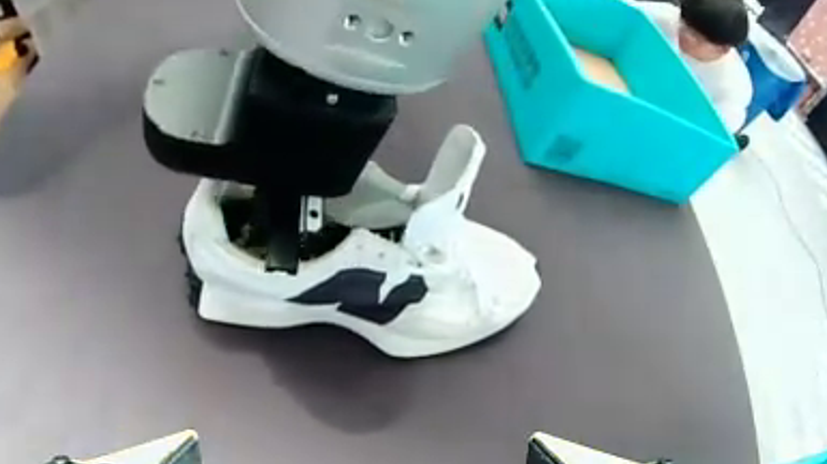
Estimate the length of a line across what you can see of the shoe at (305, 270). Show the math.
Actual size ~ 24.0 cm
Opposite edges: (196, 294), (492, 231)
Size in the image = sqrt((492 - 196)**2 + (294 - 231)**2) = 303 px
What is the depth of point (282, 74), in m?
0.167
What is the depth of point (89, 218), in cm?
36.1
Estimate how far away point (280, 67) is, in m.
0.166
